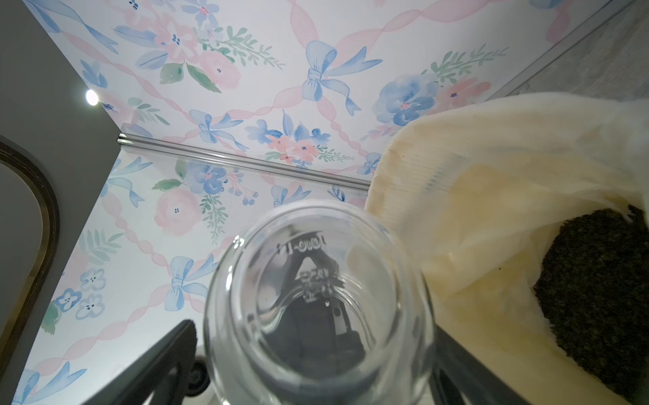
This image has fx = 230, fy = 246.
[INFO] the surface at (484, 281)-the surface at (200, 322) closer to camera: the surface at (484, 281)
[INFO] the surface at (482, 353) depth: 26.3 cm
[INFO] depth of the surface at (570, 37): 37.7 cm
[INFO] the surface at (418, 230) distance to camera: 30.7 cm
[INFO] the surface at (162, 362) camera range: 7.4 cm
